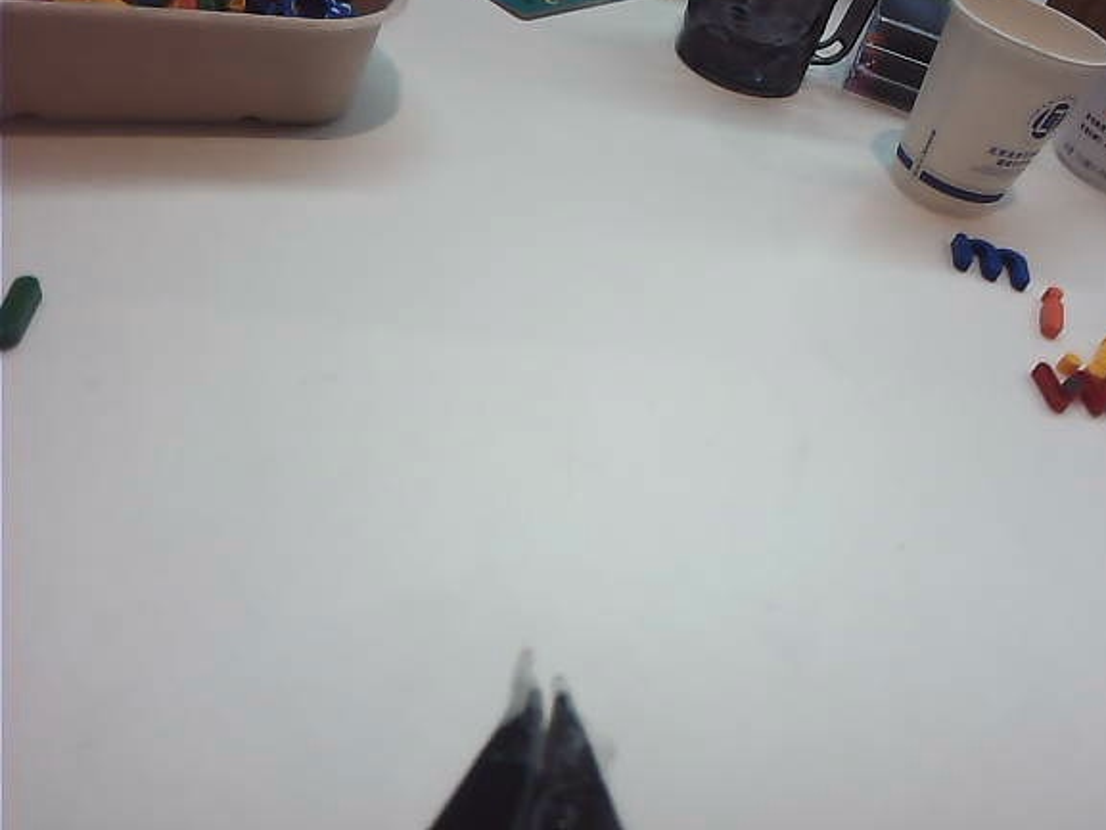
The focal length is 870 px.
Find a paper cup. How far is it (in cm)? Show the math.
Position in the image: (1011, 64)
Edges: (966, 212), (1041, 7)
Span in pixels = sqrt((1041 - 966)^2 + (212 - 7)^2) = 218 px
Real span: about 9.8 cm
Distance = focal length * real span / span in pixels = 870 * 9.8 / 218 = 39.1 cm
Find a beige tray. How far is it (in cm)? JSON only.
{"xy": [79, 62], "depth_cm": 27.6}
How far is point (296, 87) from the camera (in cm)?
31.3
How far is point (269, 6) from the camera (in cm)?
35.4
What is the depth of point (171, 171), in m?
0.294
